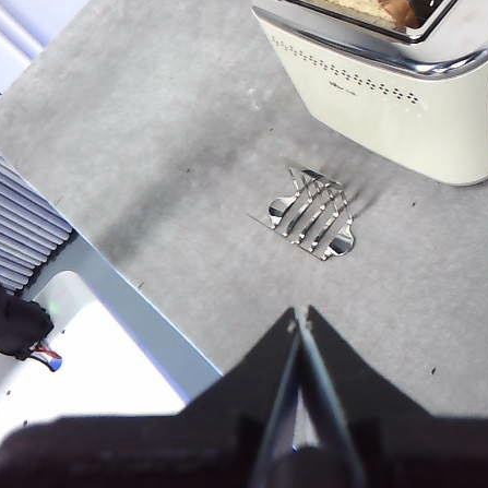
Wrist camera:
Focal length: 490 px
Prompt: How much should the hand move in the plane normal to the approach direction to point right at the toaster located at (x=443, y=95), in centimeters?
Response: 10.3 centimeters right; 3.0 centimeters up.

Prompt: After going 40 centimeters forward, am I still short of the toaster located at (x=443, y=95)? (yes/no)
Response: No.

